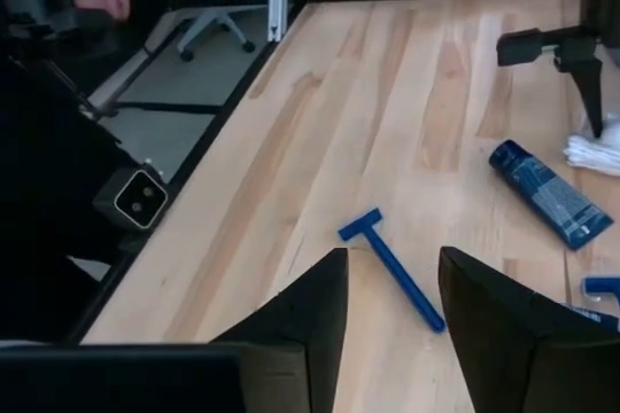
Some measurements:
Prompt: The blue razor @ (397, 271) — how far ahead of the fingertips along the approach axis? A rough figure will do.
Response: 15 centimeters.

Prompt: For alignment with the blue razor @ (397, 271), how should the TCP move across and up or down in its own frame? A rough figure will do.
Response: Right: 1 centimeter, down: 9 centimeters.

